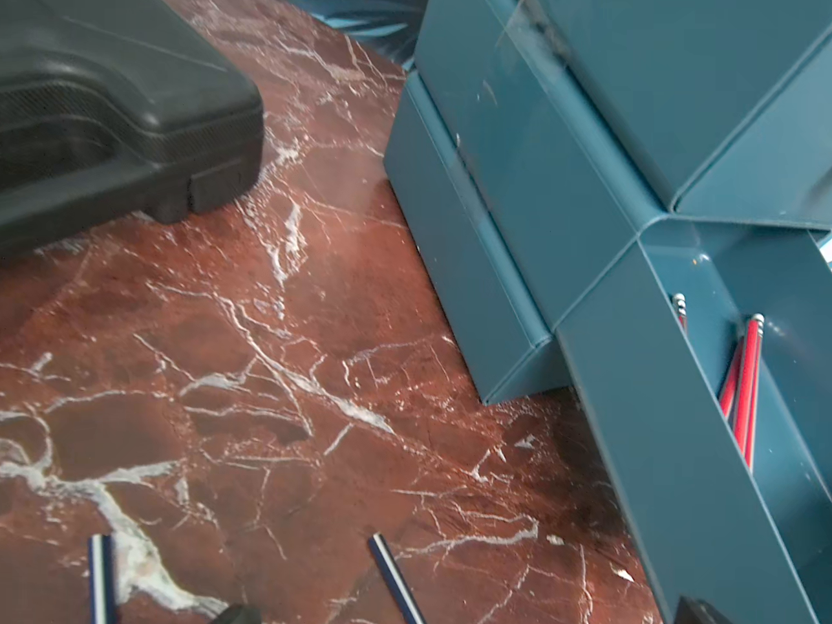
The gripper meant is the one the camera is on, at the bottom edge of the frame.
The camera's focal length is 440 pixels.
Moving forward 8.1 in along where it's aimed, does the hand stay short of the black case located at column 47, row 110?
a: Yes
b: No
b
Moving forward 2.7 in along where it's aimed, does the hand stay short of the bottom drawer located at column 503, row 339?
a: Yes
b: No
a
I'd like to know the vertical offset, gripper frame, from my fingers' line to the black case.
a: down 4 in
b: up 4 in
b
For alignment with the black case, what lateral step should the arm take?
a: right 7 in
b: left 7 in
b
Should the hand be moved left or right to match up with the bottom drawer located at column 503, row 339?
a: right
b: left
a
